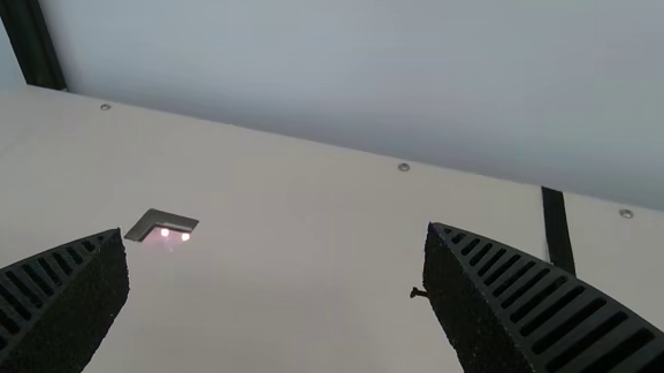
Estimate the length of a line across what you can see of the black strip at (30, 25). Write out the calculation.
Physical size ≈ 5.7 cm
Opposite edges: (8, 33), (44, 21)
Size in pixels = √((44 − 8)² + (33 − 21)²) = 38 px
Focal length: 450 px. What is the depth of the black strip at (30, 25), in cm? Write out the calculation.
Depth = focal length × physical size ÷ size in pixels = 450 × 5.7 ÷ 38 = 67.5 cm
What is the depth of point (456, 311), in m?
0.105
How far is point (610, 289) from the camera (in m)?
0.435
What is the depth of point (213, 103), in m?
0.685
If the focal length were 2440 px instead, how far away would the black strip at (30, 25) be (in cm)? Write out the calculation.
Depth = focal length × physical size ÷ size in pixels = 2440 × 5.7 ÷ 38 = 366.0 cm
